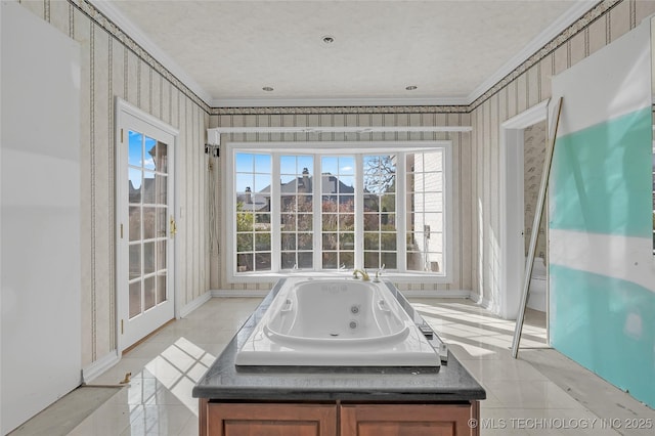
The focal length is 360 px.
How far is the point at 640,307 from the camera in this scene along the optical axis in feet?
6.59

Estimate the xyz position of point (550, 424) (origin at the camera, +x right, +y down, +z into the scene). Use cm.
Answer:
(114, 105, 183)

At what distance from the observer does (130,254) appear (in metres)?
2.87

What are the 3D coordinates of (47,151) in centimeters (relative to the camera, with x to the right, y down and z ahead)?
(-154, -36, 198)

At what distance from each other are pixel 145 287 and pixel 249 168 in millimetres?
2076

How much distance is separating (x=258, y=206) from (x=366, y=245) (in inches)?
59.7

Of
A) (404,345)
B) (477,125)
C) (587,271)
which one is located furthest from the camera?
(477,125)

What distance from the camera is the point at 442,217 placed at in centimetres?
457

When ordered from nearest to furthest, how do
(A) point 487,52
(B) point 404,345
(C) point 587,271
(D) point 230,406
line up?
(D) point 230,406 → (B) point 404,345 → (C) point 587,271 → (A) point 487,52

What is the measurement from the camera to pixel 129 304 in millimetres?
2859

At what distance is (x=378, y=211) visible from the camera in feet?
15.5

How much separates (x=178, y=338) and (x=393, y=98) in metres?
3.51

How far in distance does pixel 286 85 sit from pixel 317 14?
4.66ft

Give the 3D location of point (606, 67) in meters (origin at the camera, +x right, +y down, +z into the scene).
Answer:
(1.77, -0.96, 2.28)

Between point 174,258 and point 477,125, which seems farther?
point 477,125

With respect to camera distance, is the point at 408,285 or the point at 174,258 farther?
the point at 408,285

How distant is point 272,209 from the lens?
15.5 feet

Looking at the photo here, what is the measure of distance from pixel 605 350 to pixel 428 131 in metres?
2.98

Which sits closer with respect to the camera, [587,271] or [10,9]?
[10,9]

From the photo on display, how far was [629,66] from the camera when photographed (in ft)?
6.88

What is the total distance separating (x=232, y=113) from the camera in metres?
4.55

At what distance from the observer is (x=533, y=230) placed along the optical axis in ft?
8.81

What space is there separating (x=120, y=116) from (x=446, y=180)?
3.56 m
